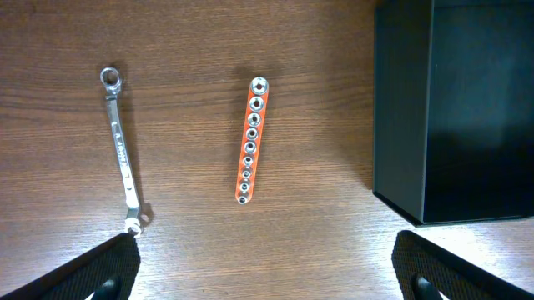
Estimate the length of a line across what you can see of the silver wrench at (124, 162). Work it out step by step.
Real size ≈ 17.0 cm
Opposite edges: (109, 66), (137, 237)
Size in pixels = √((137 - 109)² + (237 - 66)²) = 173 px
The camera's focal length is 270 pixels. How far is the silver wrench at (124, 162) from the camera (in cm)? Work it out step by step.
Depth = focal length × real size / size in pixels = 270 × 17.0 / 173 = 26.5 cm
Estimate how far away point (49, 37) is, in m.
0.250
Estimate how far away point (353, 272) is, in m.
0.292
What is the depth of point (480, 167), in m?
0.273
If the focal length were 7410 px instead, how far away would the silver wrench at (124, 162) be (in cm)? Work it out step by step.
Depth = focal length × real size / size in pixels = 7410 × 17.0 / 173 = 728.2 cm
